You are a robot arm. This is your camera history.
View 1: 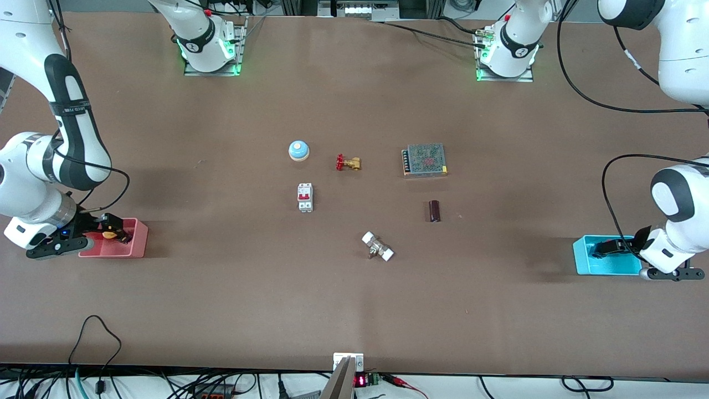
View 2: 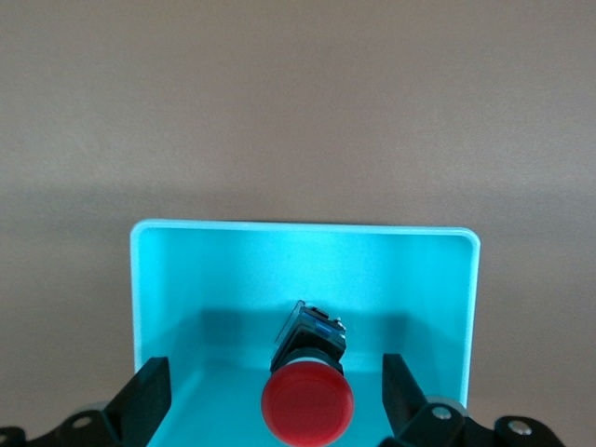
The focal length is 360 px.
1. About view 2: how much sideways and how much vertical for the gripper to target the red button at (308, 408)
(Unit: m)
0.014 m to the right, 0.011 m down.
